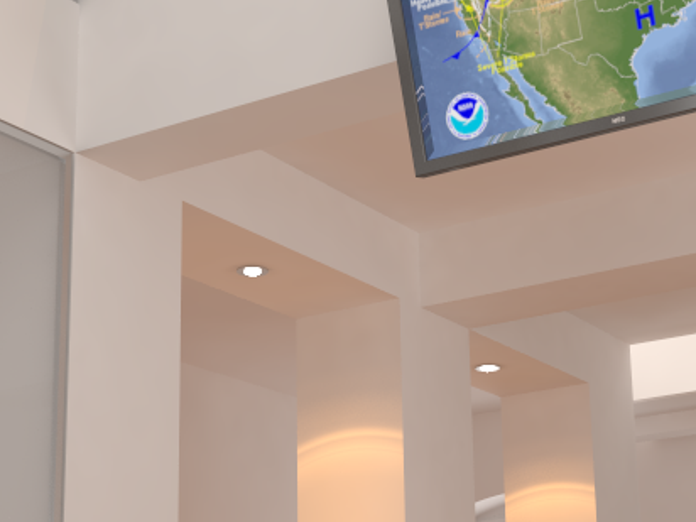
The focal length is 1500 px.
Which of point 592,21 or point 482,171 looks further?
point 482,171

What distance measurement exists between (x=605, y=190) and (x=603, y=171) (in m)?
0.25

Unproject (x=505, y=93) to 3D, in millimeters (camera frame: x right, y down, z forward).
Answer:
(482, -508, 4584)

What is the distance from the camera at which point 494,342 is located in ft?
27.3

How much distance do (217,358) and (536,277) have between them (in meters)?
3.39

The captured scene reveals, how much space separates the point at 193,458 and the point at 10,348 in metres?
4.93

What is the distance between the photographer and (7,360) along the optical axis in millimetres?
5259

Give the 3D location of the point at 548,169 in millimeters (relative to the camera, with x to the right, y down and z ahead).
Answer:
(931, -425, 6960)

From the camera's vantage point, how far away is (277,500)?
10.8 m

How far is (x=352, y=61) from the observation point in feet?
16.7

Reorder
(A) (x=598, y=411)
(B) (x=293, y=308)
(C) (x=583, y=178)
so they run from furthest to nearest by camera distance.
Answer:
(A) (x=598, y=411) > (B) (x=293, y=308) > (C) (x=583, y=178)

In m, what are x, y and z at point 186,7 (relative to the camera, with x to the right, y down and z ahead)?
(-0.57, -0.91, 5.59)

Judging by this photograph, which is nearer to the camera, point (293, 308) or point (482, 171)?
point (482, 171)

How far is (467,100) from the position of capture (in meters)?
4.65

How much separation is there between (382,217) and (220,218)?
4.30 ft

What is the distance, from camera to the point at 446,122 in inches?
185

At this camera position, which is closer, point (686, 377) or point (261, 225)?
point (261, 225)

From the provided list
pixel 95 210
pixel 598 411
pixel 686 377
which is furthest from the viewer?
pixel 686 377

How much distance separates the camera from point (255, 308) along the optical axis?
9034 mm

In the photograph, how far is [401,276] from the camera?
755 centimetres

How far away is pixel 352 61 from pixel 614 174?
2303 mm

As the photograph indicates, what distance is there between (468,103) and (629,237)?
8.69 ft

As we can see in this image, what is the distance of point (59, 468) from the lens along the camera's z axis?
5.34 metres
